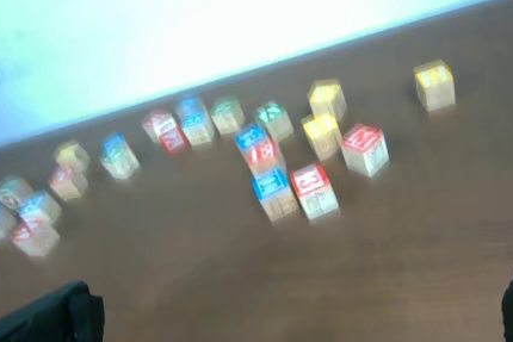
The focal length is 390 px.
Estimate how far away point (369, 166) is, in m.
0.359
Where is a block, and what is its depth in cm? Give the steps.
Location: (363, 147)
Opposite edges: (358, 124), (370, 175)
Span in the image = √((370 - 358)² + (175 - 124)²) = 52 px
Actual span ≈ 5.1 cm
Distance from the camera = focal length · actual span / span in the image = 390 · 5.1 / 52 = 38.2 cm
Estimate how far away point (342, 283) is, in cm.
29.3
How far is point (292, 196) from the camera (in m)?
0.357
